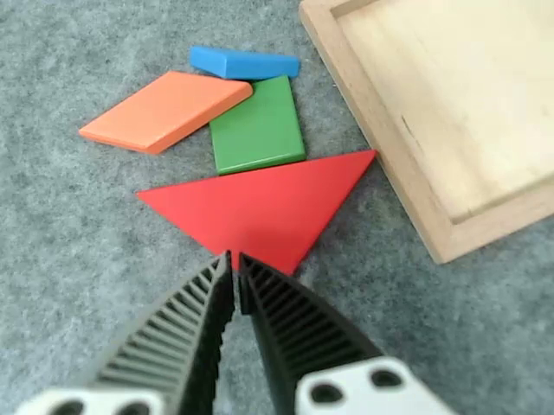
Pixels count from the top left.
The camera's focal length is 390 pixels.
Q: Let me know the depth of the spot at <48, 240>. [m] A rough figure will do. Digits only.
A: 0.17
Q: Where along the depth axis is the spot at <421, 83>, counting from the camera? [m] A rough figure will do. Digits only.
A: 0.16
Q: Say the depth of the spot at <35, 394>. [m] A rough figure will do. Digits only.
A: 0.15
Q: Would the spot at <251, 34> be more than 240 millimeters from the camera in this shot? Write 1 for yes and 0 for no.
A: 0
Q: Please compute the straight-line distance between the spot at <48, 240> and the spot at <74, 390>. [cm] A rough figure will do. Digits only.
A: 11
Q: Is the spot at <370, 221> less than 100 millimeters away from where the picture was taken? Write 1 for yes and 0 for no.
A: 0
